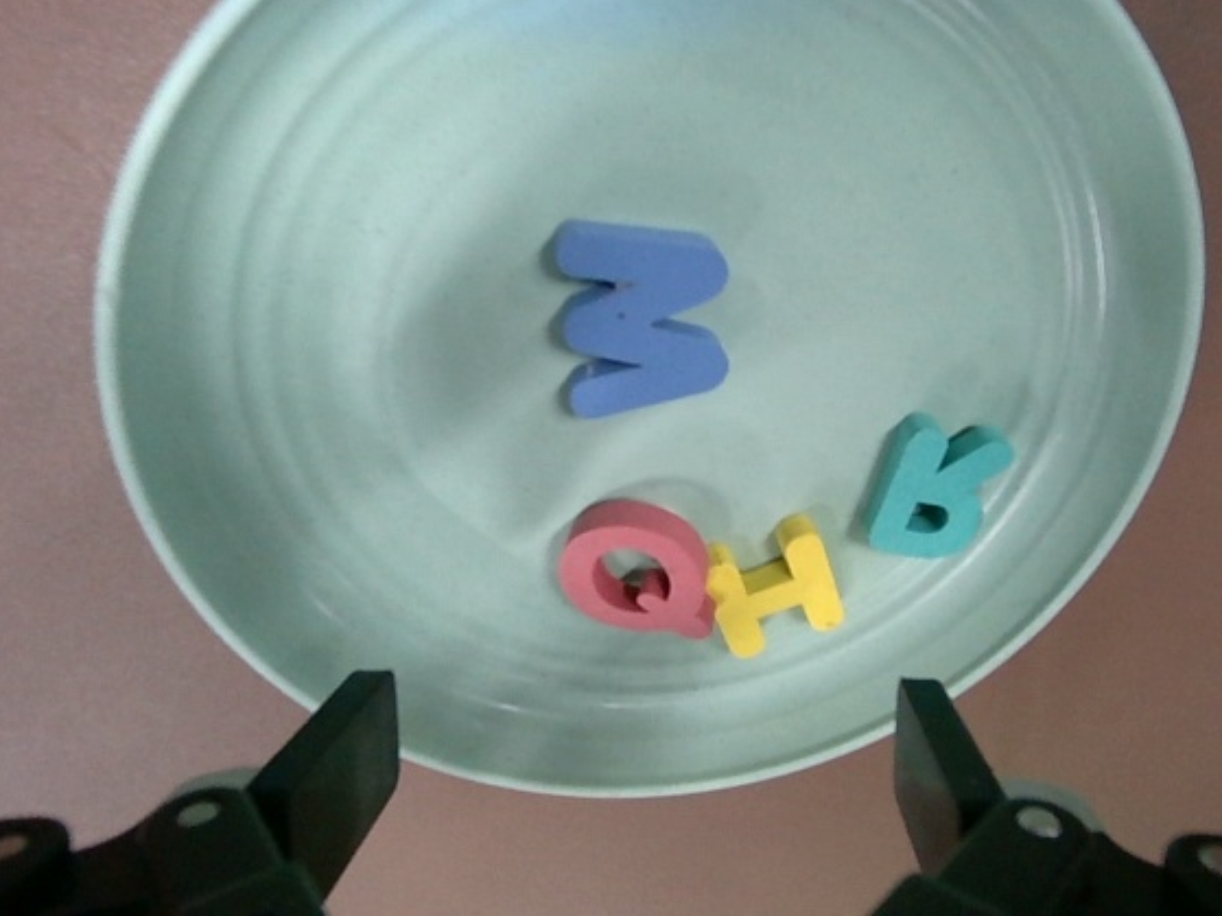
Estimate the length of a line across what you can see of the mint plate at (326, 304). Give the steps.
Actual size: about 19.2 cm
Opposite edges: (97, 332), (1199, 332)
Size in pixels = 1199 - 97 = 1102 px
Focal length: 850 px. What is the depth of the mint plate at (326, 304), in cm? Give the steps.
Distance = focal length * actual size / size in pixels = 850 * 19.2 / 1102 = 14.8 cm
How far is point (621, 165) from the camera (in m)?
0.155
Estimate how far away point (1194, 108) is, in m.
0.170
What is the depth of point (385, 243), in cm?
15.5
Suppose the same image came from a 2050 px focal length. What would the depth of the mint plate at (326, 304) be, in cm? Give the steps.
Distance = focal length * actual size / size in pixels = 2050 * 19.2 / 1102 = 35.7 cm
